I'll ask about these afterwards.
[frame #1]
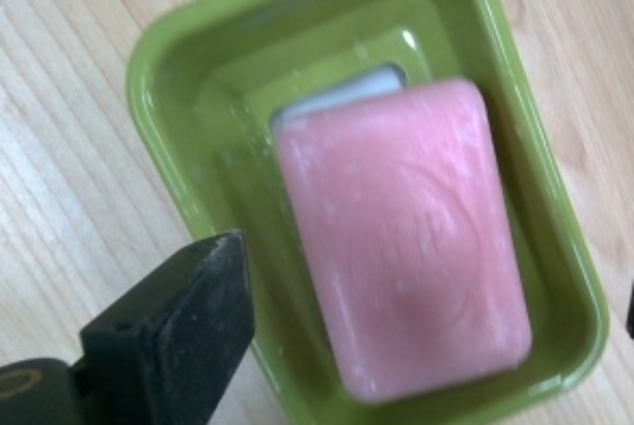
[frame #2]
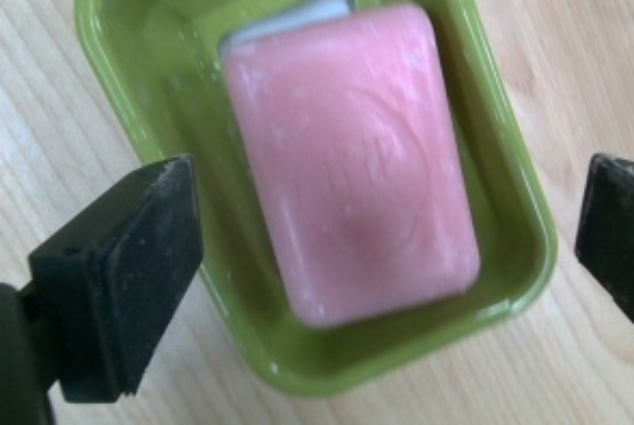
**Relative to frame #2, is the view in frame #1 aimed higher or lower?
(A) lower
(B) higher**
(B)

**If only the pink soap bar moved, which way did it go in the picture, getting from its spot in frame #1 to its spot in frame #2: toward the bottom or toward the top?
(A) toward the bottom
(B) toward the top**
(B)

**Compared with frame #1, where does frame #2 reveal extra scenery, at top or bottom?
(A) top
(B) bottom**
(B)

